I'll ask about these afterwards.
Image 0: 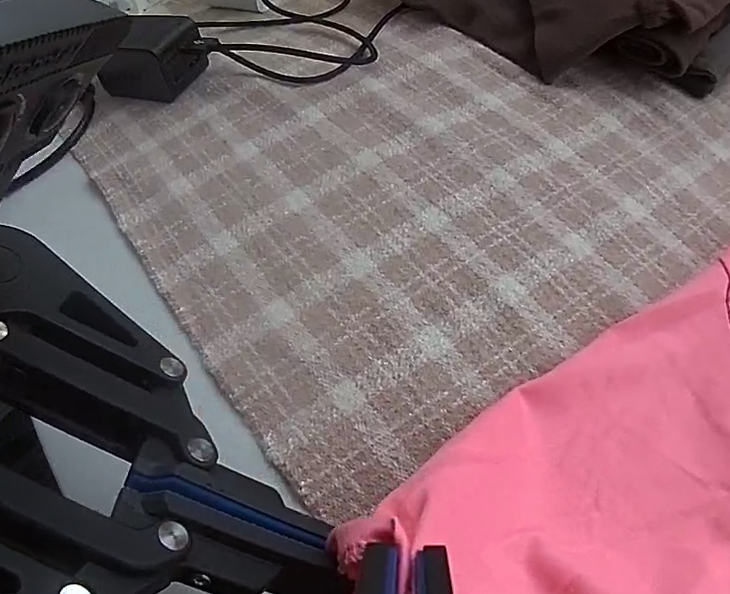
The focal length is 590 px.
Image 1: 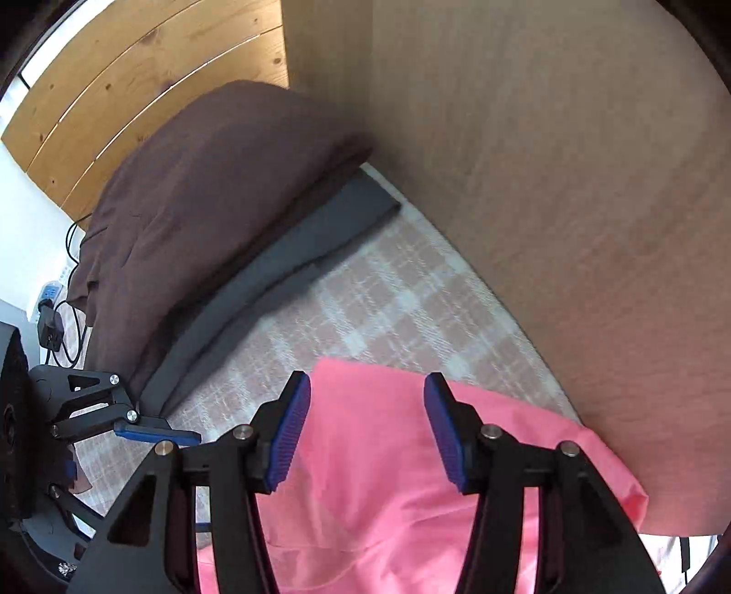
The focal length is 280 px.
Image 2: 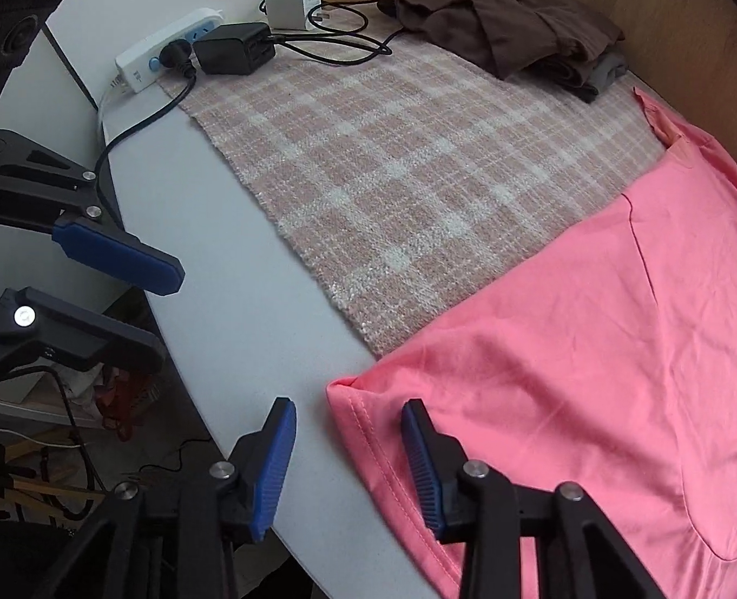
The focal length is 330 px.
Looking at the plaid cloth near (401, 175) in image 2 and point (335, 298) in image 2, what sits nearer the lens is point (335, 298) in image 2.
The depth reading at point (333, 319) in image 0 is 232 millimeters.
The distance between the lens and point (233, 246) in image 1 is 129 millimeters.
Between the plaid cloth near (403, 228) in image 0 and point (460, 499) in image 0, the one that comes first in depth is point (460, 499) in image 0.
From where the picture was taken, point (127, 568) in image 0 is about 101 millimeters away.
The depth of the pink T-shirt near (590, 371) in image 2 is 138 millimeters.
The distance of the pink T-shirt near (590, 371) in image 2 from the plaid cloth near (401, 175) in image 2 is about 165 millimeters.
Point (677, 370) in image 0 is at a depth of 198 millimeters.
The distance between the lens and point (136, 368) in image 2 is 114 millimeters.
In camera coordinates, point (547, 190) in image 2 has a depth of 195 millimeters.
